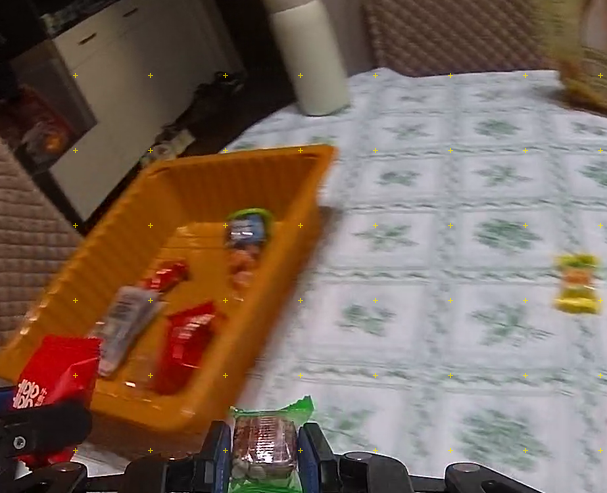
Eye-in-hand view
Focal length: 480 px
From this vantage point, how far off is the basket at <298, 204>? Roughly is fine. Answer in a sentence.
The basket at <298, 204> sits about 36 cm away.
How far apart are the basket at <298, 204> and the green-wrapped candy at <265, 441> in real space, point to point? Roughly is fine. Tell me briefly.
Somewhere around 25 cm.
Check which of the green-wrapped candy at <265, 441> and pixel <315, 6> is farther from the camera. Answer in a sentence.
Pixel <315, 6> is deeper.
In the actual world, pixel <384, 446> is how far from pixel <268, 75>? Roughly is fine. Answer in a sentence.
My estimate is 311 cm.
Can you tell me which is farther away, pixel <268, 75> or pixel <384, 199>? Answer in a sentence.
My answer is pixel <268, 75>.
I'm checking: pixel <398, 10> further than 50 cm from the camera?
Yes.
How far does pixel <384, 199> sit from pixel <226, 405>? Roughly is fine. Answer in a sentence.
I'd say 24 cm.
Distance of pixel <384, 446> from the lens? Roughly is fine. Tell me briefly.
Depth: 26 cm.
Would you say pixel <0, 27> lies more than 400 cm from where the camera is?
No.
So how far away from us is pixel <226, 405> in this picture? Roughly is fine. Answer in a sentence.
Pixel <226, 405> sits about 30 cm away.
